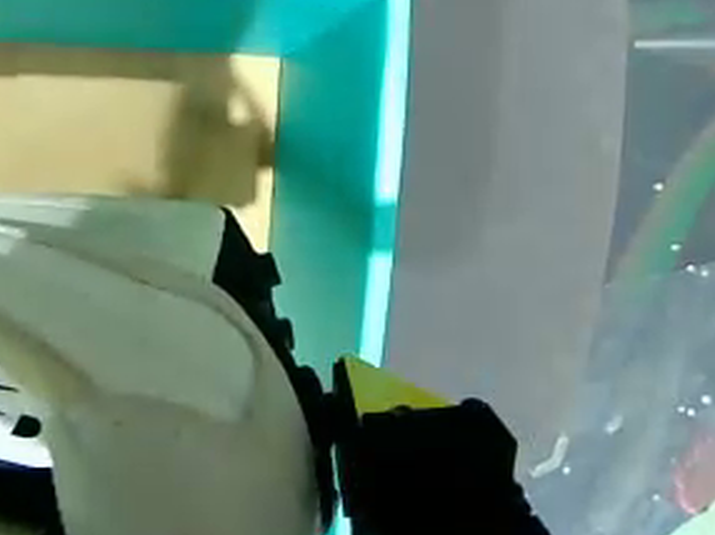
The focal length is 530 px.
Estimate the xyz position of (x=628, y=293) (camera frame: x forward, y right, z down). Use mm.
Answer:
(1603, 898, 121)

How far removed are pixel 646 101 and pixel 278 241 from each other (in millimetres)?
1551

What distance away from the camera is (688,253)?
1712 mm

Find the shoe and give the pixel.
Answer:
(36, 393)

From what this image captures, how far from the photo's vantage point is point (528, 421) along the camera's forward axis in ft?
1.443

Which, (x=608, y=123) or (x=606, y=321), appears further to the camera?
(x=606, y=321)

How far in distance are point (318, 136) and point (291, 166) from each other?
1.68 inches

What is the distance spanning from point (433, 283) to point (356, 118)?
0.196 m

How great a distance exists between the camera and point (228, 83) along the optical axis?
0.264 meters

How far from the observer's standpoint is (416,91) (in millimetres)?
309

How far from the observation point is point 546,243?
15.15 inches

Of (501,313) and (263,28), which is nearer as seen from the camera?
(263,28)

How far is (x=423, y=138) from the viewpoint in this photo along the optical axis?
0.320 m

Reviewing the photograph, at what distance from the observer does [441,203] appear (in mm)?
338

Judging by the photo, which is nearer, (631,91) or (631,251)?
(631,91)

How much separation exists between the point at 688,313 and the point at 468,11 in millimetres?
1702

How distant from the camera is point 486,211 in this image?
0.354 metres

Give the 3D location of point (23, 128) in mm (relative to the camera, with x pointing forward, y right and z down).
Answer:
(229, -174, -66)
